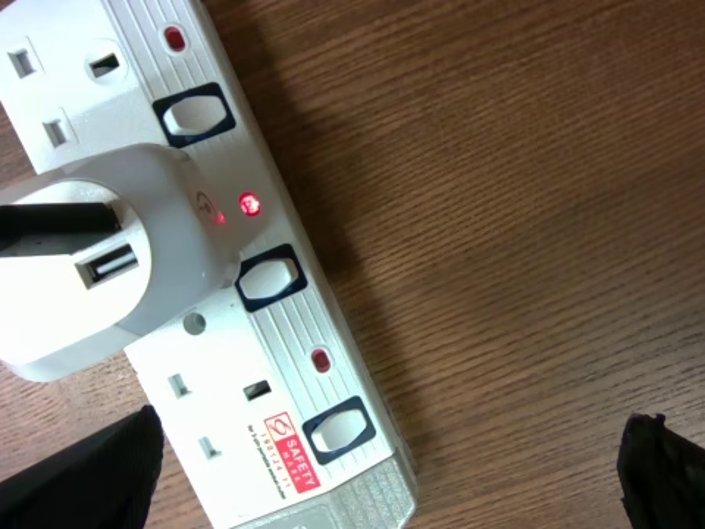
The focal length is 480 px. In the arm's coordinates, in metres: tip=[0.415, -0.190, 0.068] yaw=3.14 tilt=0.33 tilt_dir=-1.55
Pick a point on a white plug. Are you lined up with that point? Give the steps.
White plug: pixel (59, 307)
Going straight down, the gripper lands at: (394, 340)
Error right in the picture ≈ -0.081 m
Error up in the picture ≈ 0.022 m
Picture right, in the arm's axes = (cos(yaw), sin(yaw)) = (cos(3.14), sin(3.14)) = (-1.000, 0.002)
Picture up, in the arm's axes = (-sin(yaw), cos(yaw)) = (-0.002, -1.000)
Move = error right · picture right + error up · picture up = -0.081 · (-1.000, 0.002) + 0.022 · (-0.002, -1.000) = (0.081, -0.022) m
New position = tip + move = (0.415, -0.190) + (0.081, -0.022) = (0.496, -0.212) m
Length of the move = √(0.081² + (-0.022)²) = 0.084 m
Lined up (within 0.02 m)? 0.084 ≥ 0.02, so no
